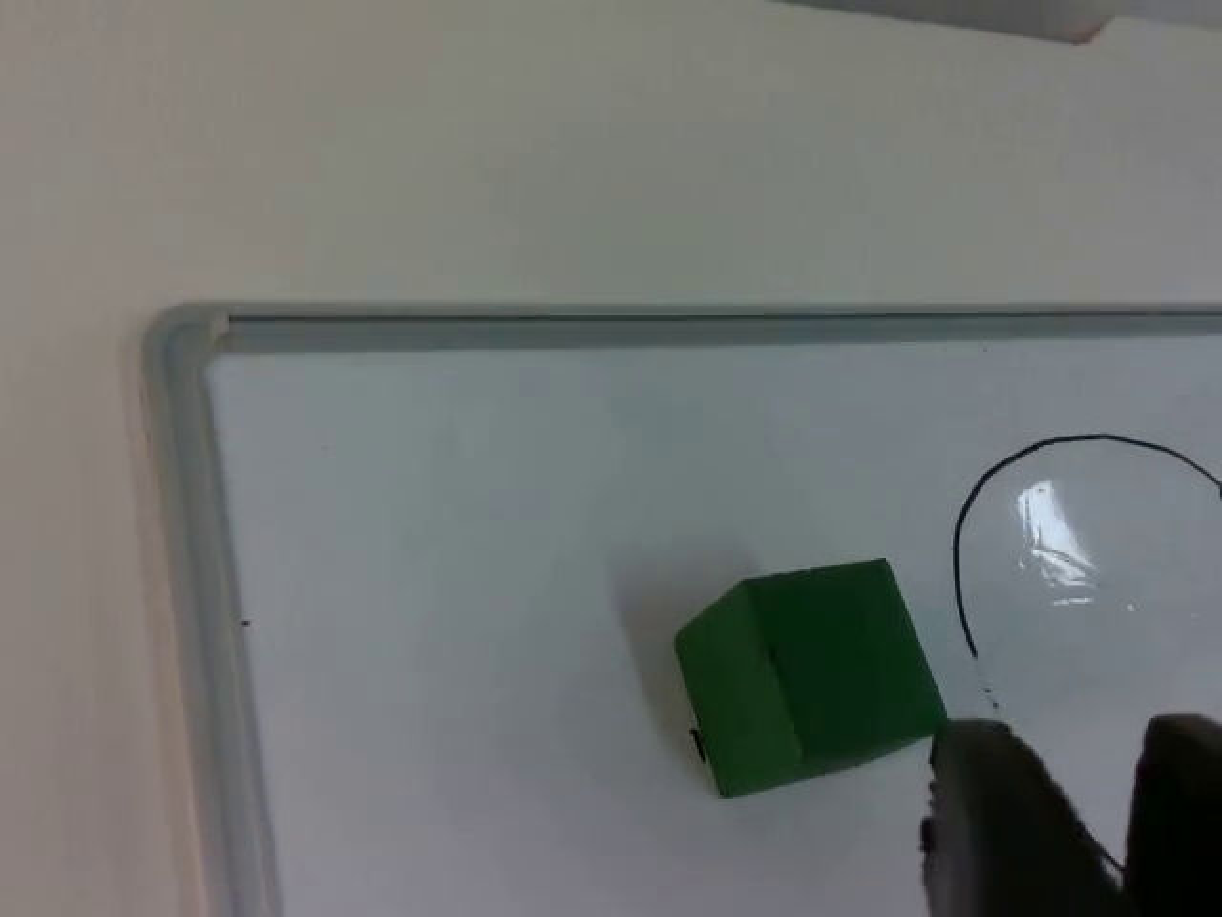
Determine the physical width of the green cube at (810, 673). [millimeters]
Probably around 67 millimeters.
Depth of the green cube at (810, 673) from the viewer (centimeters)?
Its depth is about 29.9 centimeters.
